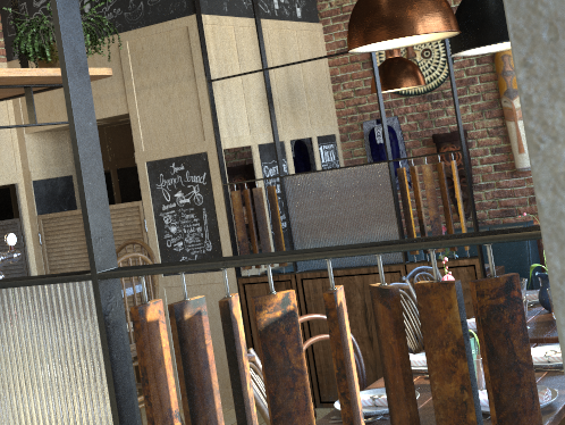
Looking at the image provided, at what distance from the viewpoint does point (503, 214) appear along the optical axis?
24.0ft

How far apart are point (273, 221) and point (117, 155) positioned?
7.41ft

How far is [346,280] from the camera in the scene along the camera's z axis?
236 inches

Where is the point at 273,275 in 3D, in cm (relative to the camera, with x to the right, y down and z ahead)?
(-5, 38, 624)

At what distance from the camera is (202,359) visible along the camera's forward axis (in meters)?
1.45

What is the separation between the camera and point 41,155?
7.25 meters

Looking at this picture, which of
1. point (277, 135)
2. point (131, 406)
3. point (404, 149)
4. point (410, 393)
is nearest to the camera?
point (410, 393)

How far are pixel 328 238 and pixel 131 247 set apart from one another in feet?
4.88

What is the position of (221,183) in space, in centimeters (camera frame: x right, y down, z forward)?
(-39, -19, 634)

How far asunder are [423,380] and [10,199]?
4.36 metres

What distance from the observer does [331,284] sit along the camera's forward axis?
1328 millimetres

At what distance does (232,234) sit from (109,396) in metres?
4.86

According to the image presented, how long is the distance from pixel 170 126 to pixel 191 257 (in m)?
0.86

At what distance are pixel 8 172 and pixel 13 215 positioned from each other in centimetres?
31

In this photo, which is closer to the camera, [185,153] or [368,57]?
[185,153]

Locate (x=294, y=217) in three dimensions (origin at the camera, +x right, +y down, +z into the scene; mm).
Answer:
(72, 28, 6148)

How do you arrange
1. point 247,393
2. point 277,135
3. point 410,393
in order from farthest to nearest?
point 277,135
point 247,393
point 410,393

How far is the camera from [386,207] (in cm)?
584

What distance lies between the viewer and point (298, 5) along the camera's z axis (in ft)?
24.8

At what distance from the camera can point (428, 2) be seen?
3064mm

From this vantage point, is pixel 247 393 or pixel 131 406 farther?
pixel 131 406

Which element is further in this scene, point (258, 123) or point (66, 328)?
point (258, 123)

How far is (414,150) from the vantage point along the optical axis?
298 inches
